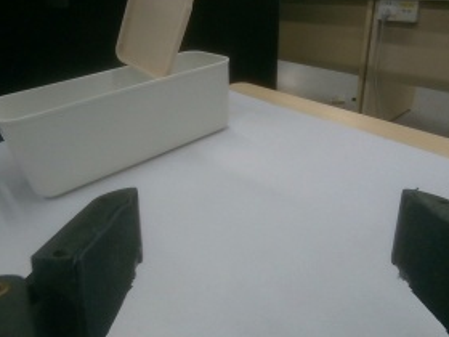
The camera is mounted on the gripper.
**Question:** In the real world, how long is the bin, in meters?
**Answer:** 0.259 m

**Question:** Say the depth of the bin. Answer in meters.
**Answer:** 0.378 m

